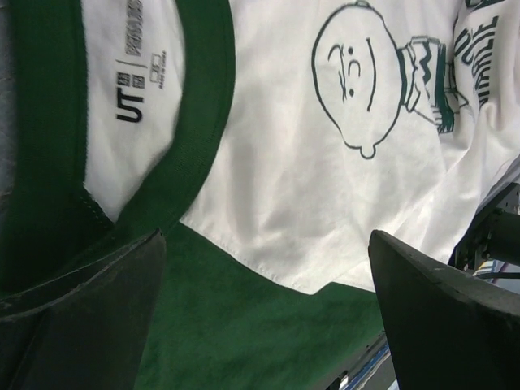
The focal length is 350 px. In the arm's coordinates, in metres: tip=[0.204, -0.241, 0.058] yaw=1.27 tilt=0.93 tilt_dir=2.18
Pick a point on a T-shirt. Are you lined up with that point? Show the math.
T-shirt: at (297, 125)
Spot straight below the gripper: (221, 222)
Gap right in the image: about 0.060 m
Gap up in the image: about 0.048 m
Image right, in the arm's axes = (cos(yaw), sin(yaw)) = (cos(1.27), sin(1.27)) = (0.296, 0.955)
Image up, in the arm's axes = (-sin(yaw), cos(yaw)) = (-0.955, 0.296)
Move = gap right * image right + gap up * image up = 0.060 * (0.296, 0.955) + 0.048 * (-0.955, 0.296) = (-0.028, 0.072) m
Target = tip + move = (0.204, -0.241) + (-0.028, 0.072) = (0.176, -0.169) m
Distance to move = sqrt((-0.028)^2 + 0.072^2) = 0.077 m
Lined up (within 0.02 m)? 0.077 >= 0.02, so no
